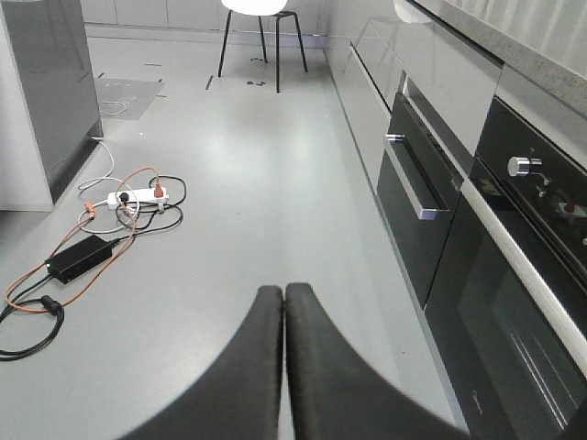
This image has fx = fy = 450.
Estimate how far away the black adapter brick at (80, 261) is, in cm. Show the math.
Actual size ~ 9.5 cm
Edges: (72, 246), (86, 271)
Size in the image = sqrt((86 - 72)**2 + (271 - 246)**2) = 29 px
Depth = focal length * actual size / size in the image = 450 * 9.5 / 29 = 147.4 cm
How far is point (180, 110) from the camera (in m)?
2.551
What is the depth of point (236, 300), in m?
1.355
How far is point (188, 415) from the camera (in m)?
0.063
